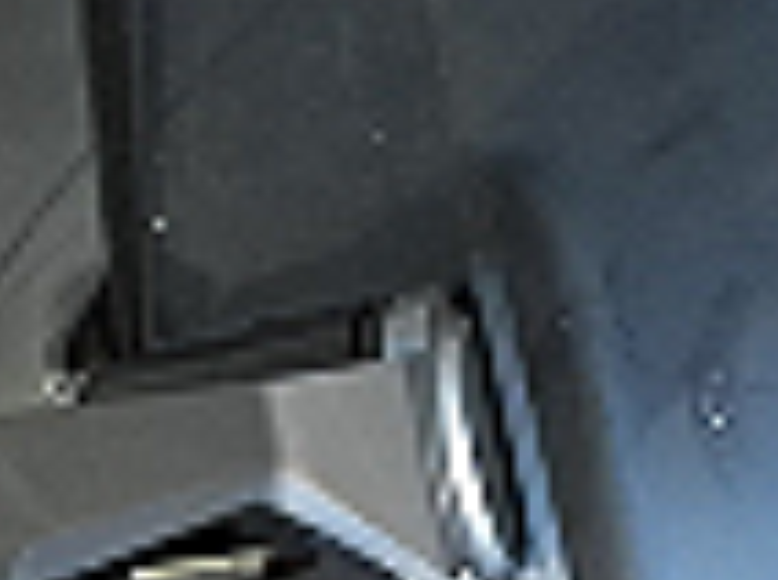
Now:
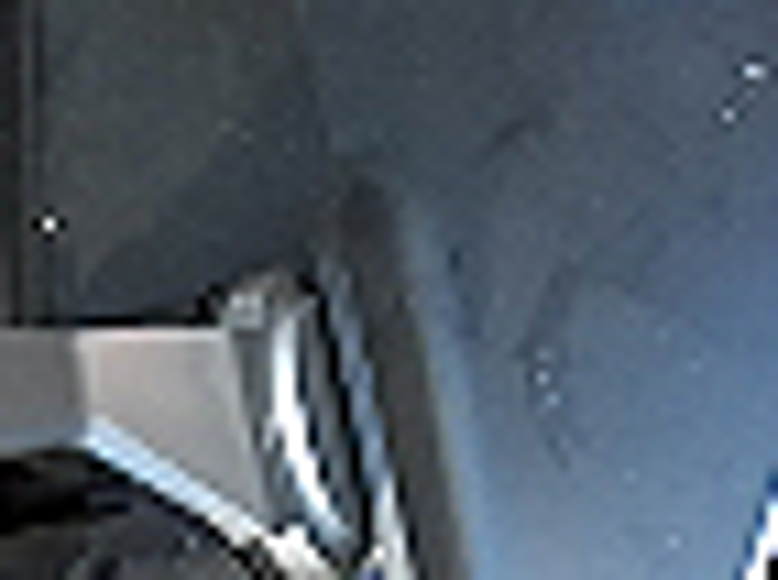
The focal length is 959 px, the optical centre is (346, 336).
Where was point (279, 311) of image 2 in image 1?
[441, 340]
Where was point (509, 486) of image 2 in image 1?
[676, 515]
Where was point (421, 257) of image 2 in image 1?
[577, 268]
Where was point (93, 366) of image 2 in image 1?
[290, 418]
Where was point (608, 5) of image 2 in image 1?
out of view
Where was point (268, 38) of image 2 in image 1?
[396, 25]
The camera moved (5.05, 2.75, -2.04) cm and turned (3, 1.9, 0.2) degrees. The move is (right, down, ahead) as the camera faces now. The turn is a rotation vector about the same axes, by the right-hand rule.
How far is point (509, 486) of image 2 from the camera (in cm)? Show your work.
In image 1: (676, 515)
Lens distortion: small
Corrected for the turn = (676, 515) rotated by (-3, -1.9, -0.2) degrees = (645, 564)
Parallax in x = 645 - 509 = 136 px
Pixels from centre = 645 - 346 = 299 px
Depth = (focal length * move right - pixels from centre * move ahead) / parallax = (959 * 5.05 - 299 * (-2.04)) / 136 = (4842.95 - (-609.96)) / 136 = 5452.91 / 136 = 40.1 cm
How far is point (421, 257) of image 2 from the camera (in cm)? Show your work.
In image 1: (577, 268)
Lens distortion: small
Corrected for the turn = (577, 268) rotated by (-3, -1.9, -0.2) degrees = (543, 318)
Parallax in x = 543 - 421 = 122 px
Pixels from centre = 543 - 346 = 197 px
Depth = (focal length * move right - pixels from centre * move ahead) / parallax = (959 * 5.05 - 197 * (-2.04)) / 122 = (4842.95 - (-401.88)) / 122 = 5244.83 / 122 = 43.0 cm
